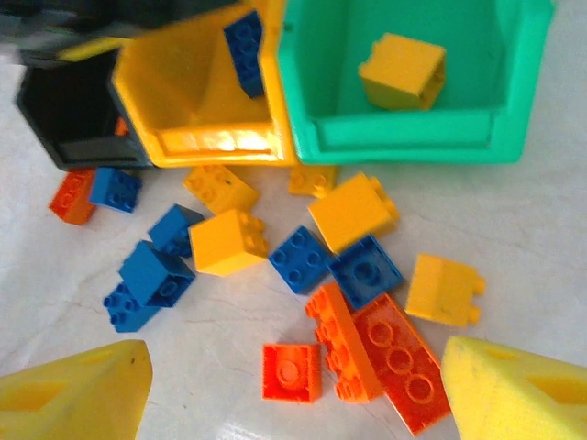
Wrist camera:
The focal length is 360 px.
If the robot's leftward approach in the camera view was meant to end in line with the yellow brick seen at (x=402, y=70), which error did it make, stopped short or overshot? Overshot
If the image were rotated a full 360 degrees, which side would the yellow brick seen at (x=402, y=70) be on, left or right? Right
